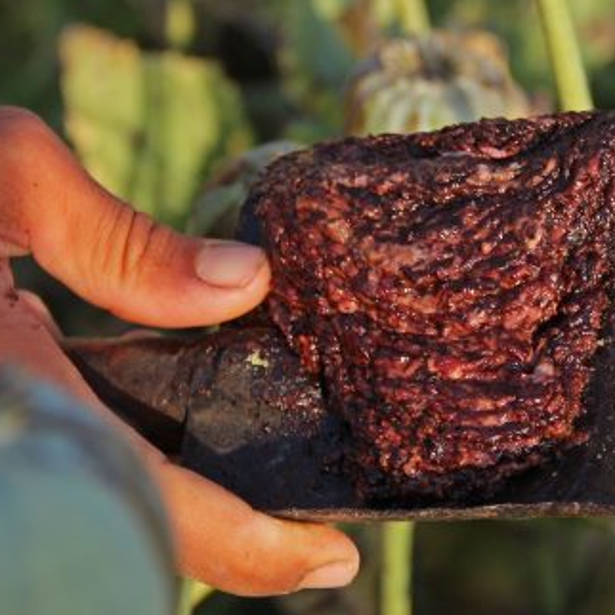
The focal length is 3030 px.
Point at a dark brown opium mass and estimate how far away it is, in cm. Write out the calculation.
Position in the image: (453, 291)
Endpoints: (369, 497), (518, 123)
Apparent size = sqrt((518 - 369)**2 + (497 - 123)**2) = 403 px
True size ~ 8.5 cm
Distance = focal length * true size / apparent size = 3030 * 8.5 / 403 = 63.9 cm
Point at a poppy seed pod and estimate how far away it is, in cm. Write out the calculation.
Position in the image: (432, 84)
Endpoints: (346, 96), (510, 73)
Apparent size = sqrt((510 - 346)**2 + (96 - 73)**2) = 166 px
True size ~ 4.1 cm
Distance = focal length * true size / apparent size = 3030 * 4.1 / 166 = 74.8 cm
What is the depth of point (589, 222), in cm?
62.9
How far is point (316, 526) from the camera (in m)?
0.592
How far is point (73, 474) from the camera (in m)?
0.407
